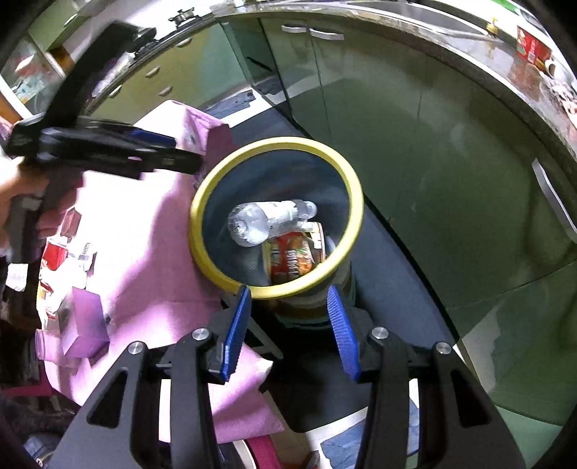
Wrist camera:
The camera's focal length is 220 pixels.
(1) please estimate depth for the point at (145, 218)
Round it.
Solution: 26cm
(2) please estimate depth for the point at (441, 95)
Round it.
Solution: 25cm
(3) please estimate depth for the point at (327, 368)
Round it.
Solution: 74cm
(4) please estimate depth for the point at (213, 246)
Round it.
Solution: 30cm
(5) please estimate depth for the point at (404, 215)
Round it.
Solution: 66cm
